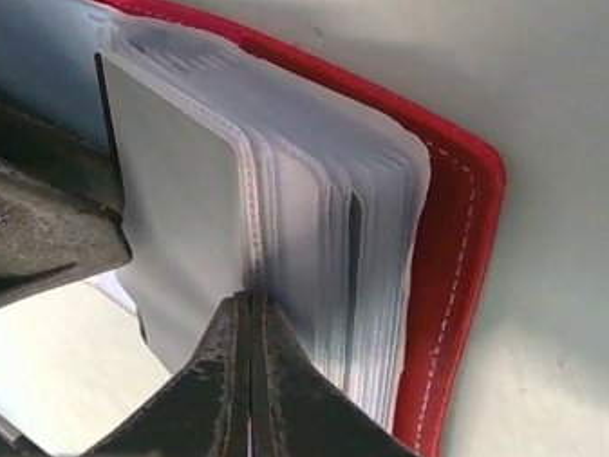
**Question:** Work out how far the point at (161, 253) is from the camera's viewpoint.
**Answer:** Around 17.2cm

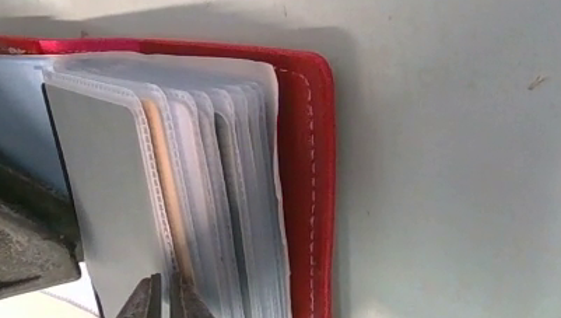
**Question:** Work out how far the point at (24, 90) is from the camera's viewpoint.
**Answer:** Around 17.8cm

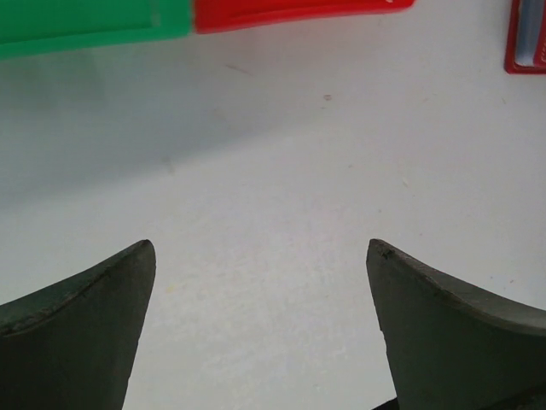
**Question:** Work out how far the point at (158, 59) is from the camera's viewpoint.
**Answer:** Around 19.2cm

